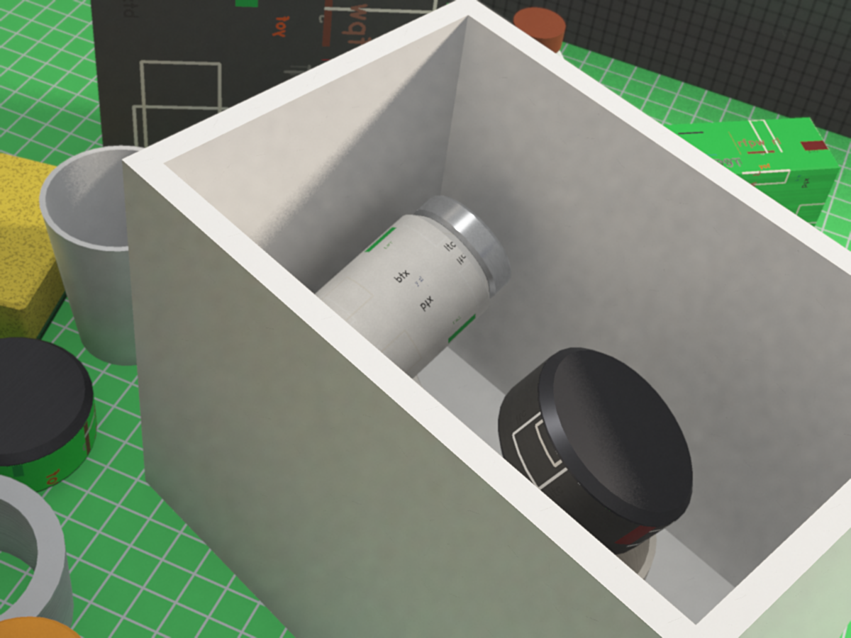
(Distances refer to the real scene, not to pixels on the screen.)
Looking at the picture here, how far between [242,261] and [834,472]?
0.28 meters

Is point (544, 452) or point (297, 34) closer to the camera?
point (544, 452)

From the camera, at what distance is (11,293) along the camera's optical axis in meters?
0.73

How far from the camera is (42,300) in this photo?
75.2 cm

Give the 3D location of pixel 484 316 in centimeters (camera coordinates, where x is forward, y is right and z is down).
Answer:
(75.1, 3.2, -0.1)

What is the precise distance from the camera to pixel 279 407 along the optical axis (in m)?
0.55

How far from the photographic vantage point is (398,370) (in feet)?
1.60

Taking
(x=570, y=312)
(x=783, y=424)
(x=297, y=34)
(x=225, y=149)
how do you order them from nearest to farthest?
(x=225, y=149) → (x=783, y=424) → (x=570, y=312) → (x=297, y=34)

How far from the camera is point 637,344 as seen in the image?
0.67 m

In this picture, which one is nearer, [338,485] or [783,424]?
[338,485]

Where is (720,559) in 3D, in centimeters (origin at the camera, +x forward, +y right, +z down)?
(69.9, 15.1, 12.3)

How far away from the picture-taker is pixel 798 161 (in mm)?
663

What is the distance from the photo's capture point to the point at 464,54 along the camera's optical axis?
0.66 metres

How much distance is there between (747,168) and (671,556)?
205mm

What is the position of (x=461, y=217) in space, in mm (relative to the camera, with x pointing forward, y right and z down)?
(651, 17, -48)

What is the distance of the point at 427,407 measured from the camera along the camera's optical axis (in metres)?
0.48

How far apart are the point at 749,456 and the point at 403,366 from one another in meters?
0.17

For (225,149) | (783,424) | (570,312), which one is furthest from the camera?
(570,312)

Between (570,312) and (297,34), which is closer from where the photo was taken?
(570,312)

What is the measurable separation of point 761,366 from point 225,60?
35.8 centimetres

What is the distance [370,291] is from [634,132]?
0.14 meters

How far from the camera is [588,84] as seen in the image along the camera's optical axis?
0.62 m

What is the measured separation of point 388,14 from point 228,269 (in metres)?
0.29
